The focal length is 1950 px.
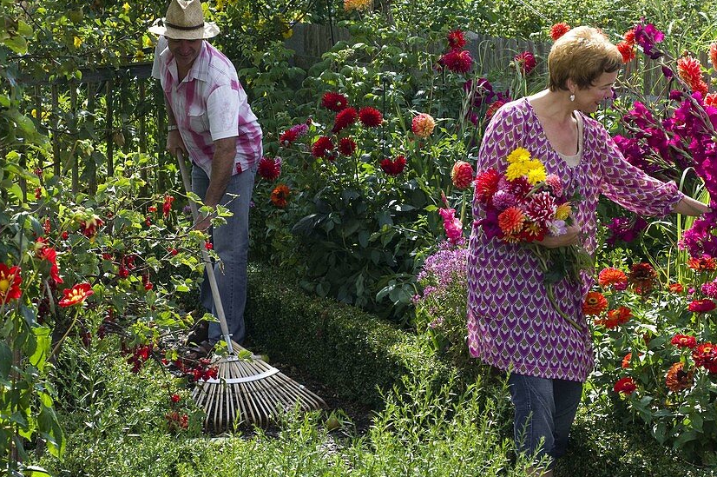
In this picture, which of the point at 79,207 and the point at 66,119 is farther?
the point at 66,119

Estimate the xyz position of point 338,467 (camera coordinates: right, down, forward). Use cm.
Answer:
(-5, 58, 494)

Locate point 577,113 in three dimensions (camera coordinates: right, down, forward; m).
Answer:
(0.70, -0.40, 6.21)

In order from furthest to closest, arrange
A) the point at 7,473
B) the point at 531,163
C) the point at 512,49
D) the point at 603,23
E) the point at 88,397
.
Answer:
the point at 603,23 → the point at 512,49 → the point at 88,397 → the point at 531,163 → the point at 7,473

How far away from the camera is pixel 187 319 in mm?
6533

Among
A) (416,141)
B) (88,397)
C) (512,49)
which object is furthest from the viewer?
(512,49)

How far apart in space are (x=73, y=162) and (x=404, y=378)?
245cm

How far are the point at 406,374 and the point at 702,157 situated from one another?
1961mm

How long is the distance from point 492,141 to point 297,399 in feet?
8.50

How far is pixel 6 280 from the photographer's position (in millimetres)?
4182

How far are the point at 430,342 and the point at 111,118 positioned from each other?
2856 millimetres

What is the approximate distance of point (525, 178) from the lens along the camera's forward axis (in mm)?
5687

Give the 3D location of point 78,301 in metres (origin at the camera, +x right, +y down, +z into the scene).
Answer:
(-0.73, 0.16, 5.12)

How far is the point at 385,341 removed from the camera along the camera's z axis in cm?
850

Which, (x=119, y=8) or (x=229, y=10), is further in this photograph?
(x=229, y=10)

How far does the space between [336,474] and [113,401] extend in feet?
3.54

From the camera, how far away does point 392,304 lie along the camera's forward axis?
927 cm

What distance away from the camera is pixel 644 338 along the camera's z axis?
645 cm

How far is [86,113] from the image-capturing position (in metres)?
7.20

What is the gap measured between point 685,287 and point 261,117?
5.82 metres

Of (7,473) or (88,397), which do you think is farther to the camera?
(88,397)

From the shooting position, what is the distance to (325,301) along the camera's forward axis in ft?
31.8

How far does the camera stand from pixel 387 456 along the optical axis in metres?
4.89
